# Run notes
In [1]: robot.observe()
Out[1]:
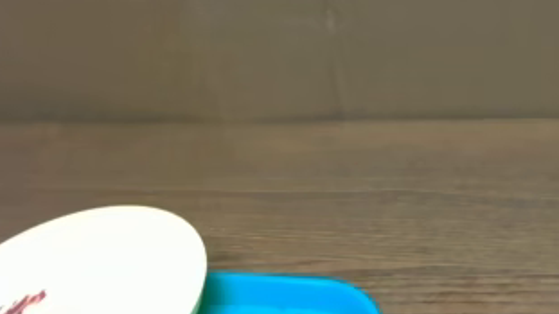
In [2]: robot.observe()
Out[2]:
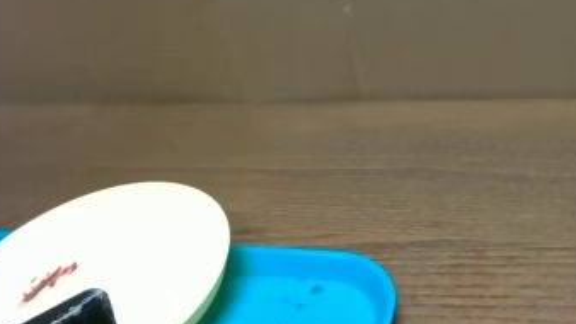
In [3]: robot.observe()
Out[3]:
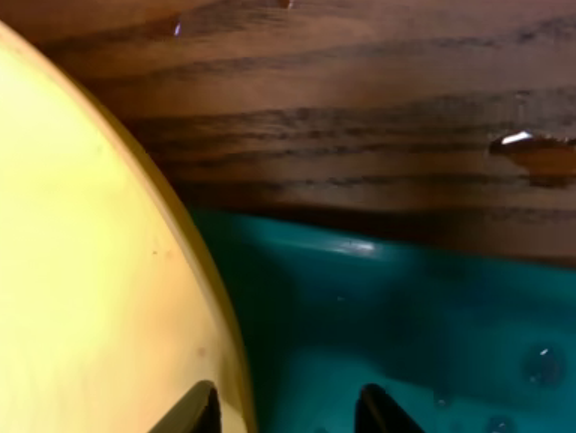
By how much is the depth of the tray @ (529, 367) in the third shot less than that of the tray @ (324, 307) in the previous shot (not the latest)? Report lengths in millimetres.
259
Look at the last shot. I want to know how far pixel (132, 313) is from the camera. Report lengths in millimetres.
101
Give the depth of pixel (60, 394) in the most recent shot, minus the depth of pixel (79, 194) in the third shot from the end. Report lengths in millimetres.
-481
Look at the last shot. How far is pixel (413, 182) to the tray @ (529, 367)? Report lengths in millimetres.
44
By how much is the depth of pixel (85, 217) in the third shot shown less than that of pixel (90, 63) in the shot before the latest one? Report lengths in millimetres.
658
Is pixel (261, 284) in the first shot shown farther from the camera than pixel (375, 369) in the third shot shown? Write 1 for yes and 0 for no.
1
